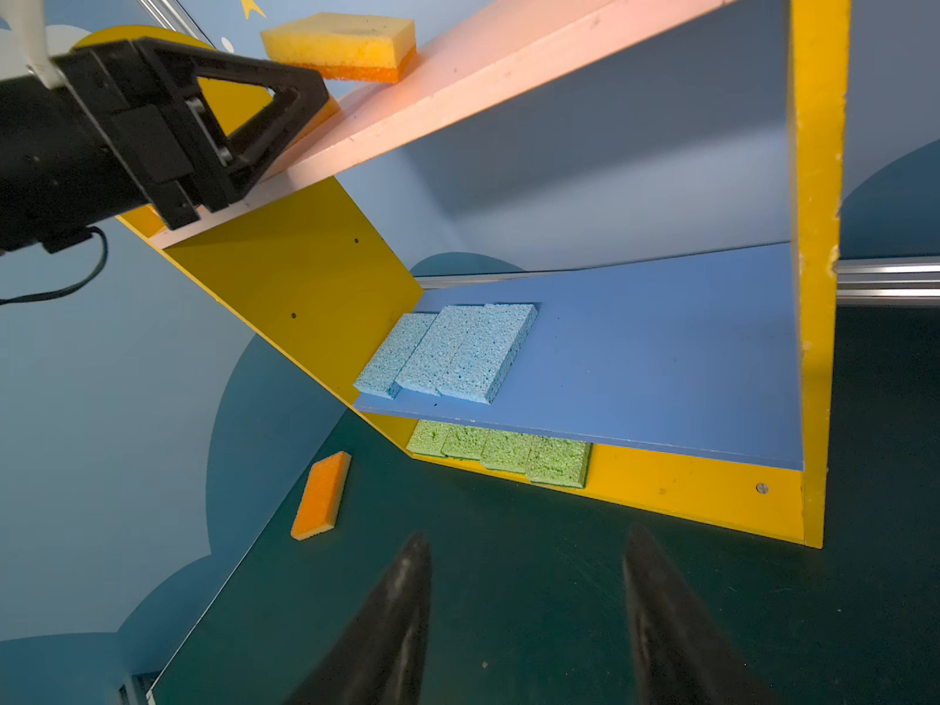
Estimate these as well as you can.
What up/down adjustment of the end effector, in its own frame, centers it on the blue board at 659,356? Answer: down: 0.094 meters
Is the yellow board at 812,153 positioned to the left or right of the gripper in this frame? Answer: right
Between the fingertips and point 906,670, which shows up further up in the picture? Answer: the fingertips
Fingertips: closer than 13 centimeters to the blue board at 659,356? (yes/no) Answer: no
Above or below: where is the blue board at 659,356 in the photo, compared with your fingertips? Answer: above
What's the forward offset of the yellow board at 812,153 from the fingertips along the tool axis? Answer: approximately 0.069 meters
